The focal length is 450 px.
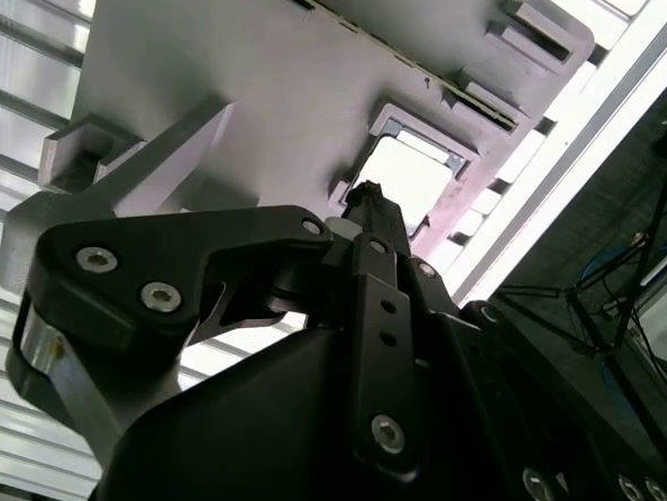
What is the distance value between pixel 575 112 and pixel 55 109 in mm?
283

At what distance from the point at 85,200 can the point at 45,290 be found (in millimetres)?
64

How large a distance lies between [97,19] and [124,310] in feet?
0.684

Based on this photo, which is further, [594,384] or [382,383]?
[594,384]

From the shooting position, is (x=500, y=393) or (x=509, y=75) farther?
(x=509, y=75)

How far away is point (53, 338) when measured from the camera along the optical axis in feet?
0.250

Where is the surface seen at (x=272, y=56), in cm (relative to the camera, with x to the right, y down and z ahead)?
(-3.0, -9.6, 21.9)

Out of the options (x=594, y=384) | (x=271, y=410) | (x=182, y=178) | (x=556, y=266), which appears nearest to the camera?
(x=271, y=410)

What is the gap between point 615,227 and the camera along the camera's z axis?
117.5 centimetres

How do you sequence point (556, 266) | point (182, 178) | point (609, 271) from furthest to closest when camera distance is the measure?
point (556, 266), point (609, 271), point (182, 178)

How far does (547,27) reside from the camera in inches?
7.13

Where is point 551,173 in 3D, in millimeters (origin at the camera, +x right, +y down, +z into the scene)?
(123, -43, 247)

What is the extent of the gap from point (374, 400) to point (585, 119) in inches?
8.83

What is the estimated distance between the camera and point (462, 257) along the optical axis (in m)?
0.280

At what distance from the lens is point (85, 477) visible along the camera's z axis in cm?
44.4

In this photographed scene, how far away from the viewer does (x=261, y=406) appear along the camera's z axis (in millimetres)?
69

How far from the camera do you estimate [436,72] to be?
21.6cm

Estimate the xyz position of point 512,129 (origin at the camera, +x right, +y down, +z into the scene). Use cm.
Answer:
(8.4, -5.6, 20.4)

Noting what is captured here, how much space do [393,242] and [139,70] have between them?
0.172m

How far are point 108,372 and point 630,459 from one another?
98mm

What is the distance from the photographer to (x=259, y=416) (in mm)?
67

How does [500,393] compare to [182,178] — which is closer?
[500,393]

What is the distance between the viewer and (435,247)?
27.1cm
